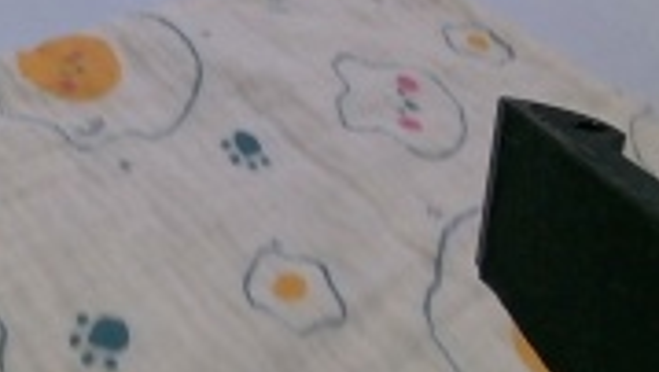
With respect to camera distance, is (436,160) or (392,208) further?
(436,160)

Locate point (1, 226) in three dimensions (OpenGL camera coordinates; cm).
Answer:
(-8.8, -1.2, -20.6)

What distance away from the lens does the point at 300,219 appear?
0.812 feet

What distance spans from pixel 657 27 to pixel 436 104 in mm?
163

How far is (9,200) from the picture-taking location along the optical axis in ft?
0.699

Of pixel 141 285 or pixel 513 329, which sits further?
pixel 513 329

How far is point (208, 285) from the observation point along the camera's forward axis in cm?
21.8

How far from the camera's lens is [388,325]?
23.1 cm

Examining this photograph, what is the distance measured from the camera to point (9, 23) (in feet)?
0.873

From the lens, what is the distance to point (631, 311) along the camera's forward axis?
0.085 m

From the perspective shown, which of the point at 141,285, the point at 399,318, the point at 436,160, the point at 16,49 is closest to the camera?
the point at 141,285

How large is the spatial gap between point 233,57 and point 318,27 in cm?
4.7

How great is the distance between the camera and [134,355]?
195mm

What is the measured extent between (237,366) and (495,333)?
0.078 m

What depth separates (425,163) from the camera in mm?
286

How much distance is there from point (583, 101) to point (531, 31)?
49 mm

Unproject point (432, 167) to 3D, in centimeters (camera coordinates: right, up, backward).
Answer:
(3.3, 0.7, -28.6)
